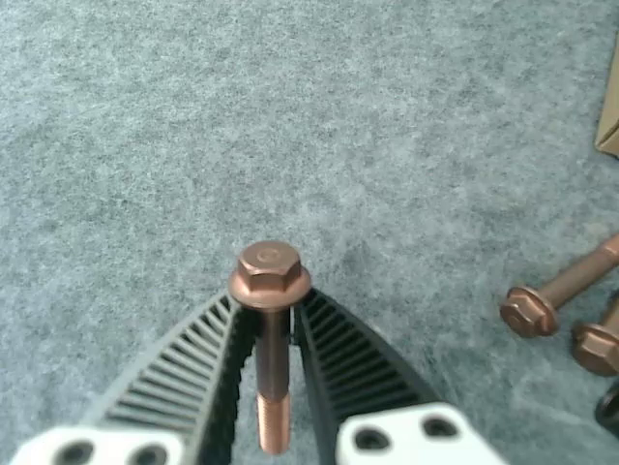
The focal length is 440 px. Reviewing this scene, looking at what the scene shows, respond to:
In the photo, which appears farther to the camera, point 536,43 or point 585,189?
point 536,43

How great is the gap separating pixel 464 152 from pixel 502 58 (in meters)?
0.060

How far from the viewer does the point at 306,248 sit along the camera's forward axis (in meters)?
0.175

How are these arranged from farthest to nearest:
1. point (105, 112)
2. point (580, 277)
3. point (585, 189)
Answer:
point (105, 112)
point (585, 189)
point (580, 277)

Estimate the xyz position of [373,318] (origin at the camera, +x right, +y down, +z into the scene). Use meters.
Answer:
(0.024, 0.031, 0.161)

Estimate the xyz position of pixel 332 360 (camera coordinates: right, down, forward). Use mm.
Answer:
(5, 27, 94)

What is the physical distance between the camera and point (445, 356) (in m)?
0.154

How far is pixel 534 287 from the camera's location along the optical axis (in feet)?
0.531

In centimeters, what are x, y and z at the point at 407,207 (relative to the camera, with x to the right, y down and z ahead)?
(4.1, -1.1, 18.0)

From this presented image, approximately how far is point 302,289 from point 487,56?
0.169 metres

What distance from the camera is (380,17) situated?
0.230 meters

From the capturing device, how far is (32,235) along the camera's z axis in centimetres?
18.8

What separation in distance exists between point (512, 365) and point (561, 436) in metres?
0.025

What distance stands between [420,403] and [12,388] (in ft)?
0.506

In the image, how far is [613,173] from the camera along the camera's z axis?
0.180m

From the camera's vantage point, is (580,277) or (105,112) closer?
(580,277)

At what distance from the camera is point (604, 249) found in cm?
15.9

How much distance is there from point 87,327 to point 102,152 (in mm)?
83

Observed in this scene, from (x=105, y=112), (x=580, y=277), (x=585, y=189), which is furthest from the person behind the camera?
(x=105, y=112)

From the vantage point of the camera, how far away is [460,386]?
14.9cm

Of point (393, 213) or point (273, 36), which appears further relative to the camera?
point (273, 36)

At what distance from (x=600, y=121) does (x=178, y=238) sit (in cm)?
18.5

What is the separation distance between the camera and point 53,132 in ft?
0.692
